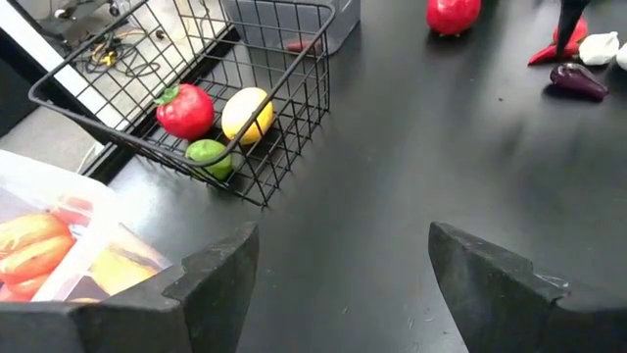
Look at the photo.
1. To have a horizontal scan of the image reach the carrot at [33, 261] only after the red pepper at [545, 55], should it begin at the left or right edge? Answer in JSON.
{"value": "right"}
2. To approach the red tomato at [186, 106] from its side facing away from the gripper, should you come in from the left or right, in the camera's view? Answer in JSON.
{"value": "left"}
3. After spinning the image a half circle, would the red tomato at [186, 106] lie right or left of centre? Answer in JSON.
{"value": "right"}
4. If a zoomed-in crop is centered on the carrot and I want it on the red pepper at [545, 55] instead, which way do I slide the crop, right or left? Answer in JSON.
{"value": "right"}
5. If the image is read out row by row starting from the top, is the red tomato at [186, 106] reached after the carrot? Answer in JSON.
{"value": "no"}
